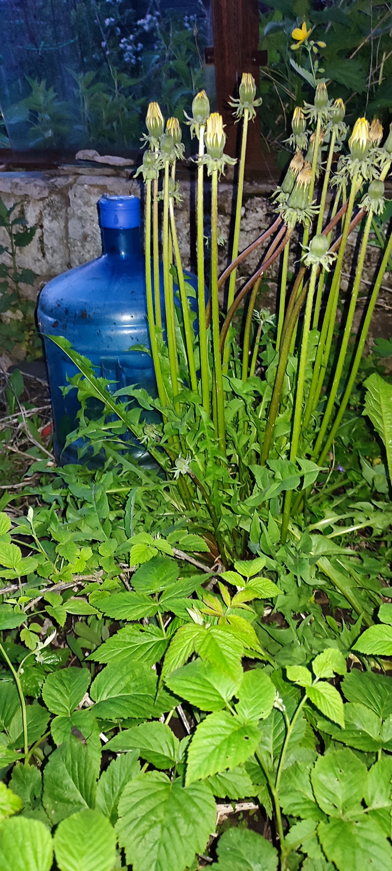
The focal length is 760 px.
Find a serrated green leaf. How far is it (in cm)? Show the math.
Location: (220, 745)
Endpoints: (186, 770), (251, 724)
Size in the image = sqrt((251 - 186)^2 + (770 - 724)^2) = 80 px
Actual size: about 6.8 cm
Distance = focal length * actual size / size in the image = 760 * 6.8 / 80 = 64.6 cm
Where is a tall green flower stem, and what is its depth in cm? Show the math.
Location: (202, 281)
Endpoints: (202, 124), (207, 414)
Size in the image = sqrt((207 - 202)^2 + (414 - 124)^2) = 290 px
Actual size: about 36.5 cm
Distance = focal length * actual size / size in the image = 760 * 36.5 / 290 = 95.7 cm
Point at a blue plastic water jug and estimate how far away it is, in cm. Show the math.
Location: (100, 321)
Endpoints: (74, 460), (124, 199)
Size in the image = sqrt((124 - 74)^2 + (460 - 199)^2) = 266 px
Actual size: about 45.2 cm
Distance = focal length * actual size / size in the image = 760 * 45.2 / 266 = 129.1 cm
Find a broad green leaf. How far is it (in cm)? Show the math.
Location: (69, 781)
Endpoints: (59, 821), (78, 741)
Size in the image = sqrt((78 - 59)^2 + (821 - 741)^2) = 82 px
Actual size: about 7.7 cm
Distance = focal length * actual size / size in the image = 760 * 7.7 / 82 = 71.4 cm
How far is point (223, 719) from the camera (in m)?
0.67
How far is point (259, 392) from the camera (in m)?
1.03
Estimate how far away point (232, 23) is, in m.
1.53
